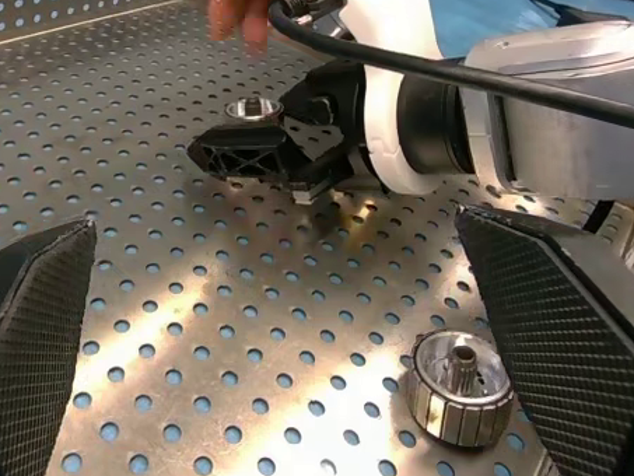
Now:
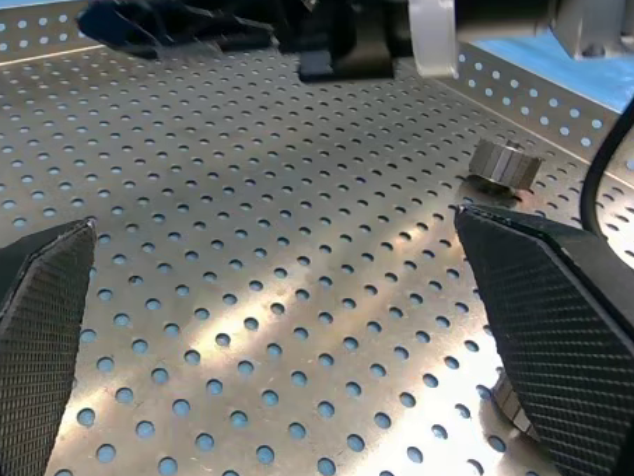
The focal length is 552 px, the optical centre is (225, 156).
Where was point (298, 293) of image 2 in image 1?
[202, 310]
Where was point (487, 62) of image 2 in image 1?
hidden
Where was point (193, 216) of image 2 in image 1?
hidden
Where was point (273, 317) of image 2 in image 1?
[176, 343]
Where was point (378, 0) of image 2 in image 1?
moved
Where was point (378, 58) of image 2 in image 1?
moved
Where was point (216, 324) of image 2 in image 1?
[110, 362]
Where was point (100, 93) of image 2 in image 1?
out of view
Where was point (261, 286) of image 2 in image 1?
[159, 308]
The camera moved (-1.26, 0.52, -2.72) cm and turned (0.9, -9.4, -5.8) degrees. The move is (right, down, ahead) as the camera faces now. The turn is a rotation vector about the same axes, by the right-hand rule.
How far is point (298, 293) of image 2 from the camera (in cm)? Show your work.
Same point in image 1: (202, 310)
Lens distortion: small
Without the rotation = (202, 310) rotated by (-0.9, 9.4, 5.8) degrees = (277, 322)
Shift in y = 322 - 293 = 29 px
Pixels from centre = 322 - 156 = 166 px
Depth = (focal length * move down - pixels from centre * move ahead) / shift = (552 * 0.52 - 166 * (-2.72)) / 29 = (287.04 - (-451.52)) / 29 = 738.56 / 29 = 25.5 cm
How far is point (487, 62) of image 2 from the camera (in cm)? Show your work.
Same point in image 1: hidden, so can't triangulate
Depth by eye ~ 43.6 cm
